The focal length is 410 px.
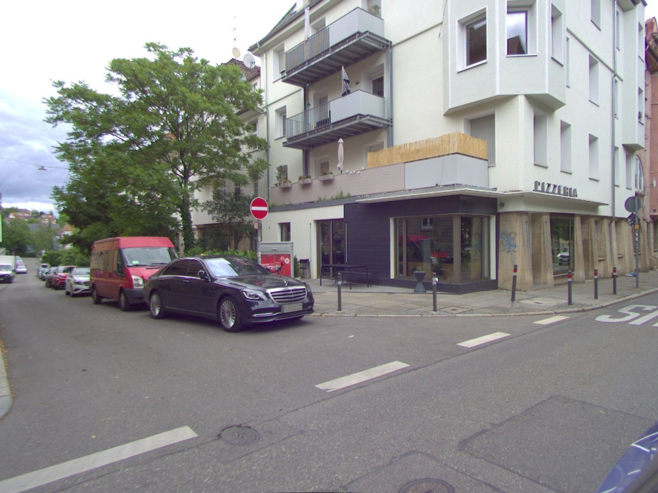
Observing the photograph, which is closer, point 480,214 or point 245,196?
point 480,214

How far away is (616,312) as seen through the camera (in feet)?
32.7

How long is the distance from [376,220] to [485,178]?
390 cm

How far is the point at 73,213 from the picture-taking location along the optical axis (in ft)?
102

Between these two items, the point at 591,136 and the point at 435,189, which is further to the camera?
the point at 591,136

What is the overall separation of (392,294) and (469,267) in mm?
3005

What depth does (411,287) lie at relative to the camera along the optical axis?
13.5 meters

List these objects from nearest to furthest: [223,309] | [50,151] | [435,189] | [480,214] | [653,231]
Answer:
[223,309] < [435,189] < [480,214] < [50,151] < [653,231]

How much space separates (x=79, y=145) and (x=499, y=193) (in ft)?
66.2

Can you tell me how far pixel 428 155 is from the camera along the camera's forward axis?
1345cm

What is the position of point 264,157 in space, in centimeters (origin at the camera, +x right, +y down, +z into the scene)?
(-391, -523, 2462)

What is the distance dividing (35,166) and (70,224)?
22.1 feet

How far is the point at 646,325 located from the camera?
799cm

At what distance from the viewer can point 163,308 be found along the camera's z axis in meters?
9.87

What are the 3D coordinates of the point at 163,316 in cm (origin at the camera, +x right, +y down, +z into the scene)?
(-410, 167, 1002)

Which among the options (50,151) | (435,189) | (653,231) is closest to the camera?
(435,189)

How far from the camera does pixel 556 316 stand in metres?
9.15

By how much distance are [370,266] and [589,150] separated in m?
10.6

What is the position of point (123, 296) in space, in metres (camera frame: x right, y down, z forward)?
(-6.04, 1.40, 11.79)

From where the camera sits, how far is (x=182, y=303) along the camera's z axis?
910 centimetres

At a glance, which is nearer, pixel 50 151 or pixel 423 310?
pixel 423 310

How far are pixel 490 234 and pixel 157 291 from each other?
10.5 meters

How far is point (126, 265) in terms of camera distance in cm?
1191
